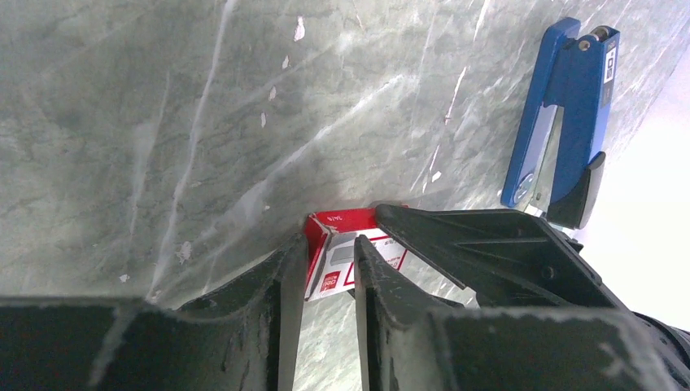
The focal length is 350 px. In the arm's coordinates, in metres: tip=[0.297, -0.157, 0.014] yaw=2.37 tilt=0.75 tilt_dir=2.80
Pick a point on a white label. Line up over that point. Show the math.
White label: pixel (609, 67)
Going straight down, the gripper lands at: (328, 237)
Error right in the image ≈ 0.194 m
Error up in the image ≈ 0.048 m
Image right, in the arm's axes = (cos(yaw), sin(yaw)) = (cos(2.37), sin(2.37)) = (-0.717, 0.697)
Image up, in the arm's axes = (-sin(yaw), cos(yaw)) = (-0.697, -0.717)
Move = error right × image right + error up × image up = 0.194 × (-0.717, 0.697) + 0.048 × (-0.697, -0.717) = (-0.173, 0.101) m
Target = tip + move = (0.297, -0.157) + (-0.173, 0.101) = (0.124, -0.056) m
Length of the move = √((-0.173)² + 0.101²) = 0.200 m
Already lined up (within 0.02 m)? 0.200 ≥ 0.02, so no
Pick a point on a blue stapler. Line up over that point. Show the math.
Blue stapler: pixel (574, 76)
Going straight down, the gripper lands at: (328, 237)
Error right in the image ≈ 0.184 m
Error up in the image ≈ 0.041 m
Image right, in the arm's axes = (cos(yaw), sin(yaw)) = (cos(2.37), sin(2.37)) = (-0.717, 0.697)
Image up, in the arm's axes = (-sin(yaw), cos(yaw)) = (-0.697, -0.717)
Move = error right × image right + error up × image up = 0.184 × (-0.717, 0.697) + 0.041 × (-0.697, -0.717) = (-0.161, 0.099) m
Target = tip + move = (0.297, -0.157) + (-0.161, 0.099) = (0.136, -0.058) m
Length of the move = √((-0.161)² + 0.099²) = 0.189 m
Already lined up (within 0.02 m)? 0.189 ≥ 0.02, so no
